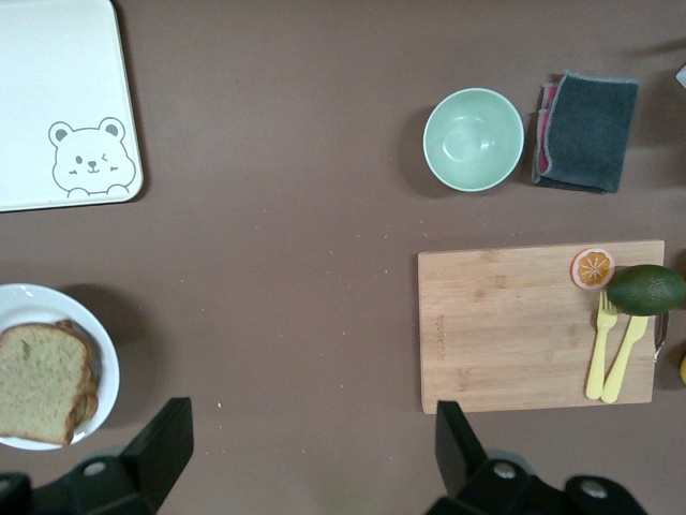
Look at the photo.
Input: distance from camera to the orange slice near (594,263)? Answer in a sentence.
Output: Measured from the camera, the orange slice near (594,263) is 55.2 cm away.
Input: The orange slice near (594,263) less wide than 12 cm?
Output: Yes
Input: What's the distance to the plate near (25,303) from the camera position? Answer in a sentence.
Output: Seen from the camera, the plate near (25,303) lies at a depth of 55.4 cm.
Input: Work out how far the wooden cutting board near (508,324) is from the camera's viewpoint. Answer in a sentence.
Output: The camera sees the wooden cutting board near (508,324) at a depth of 57.4 cm.
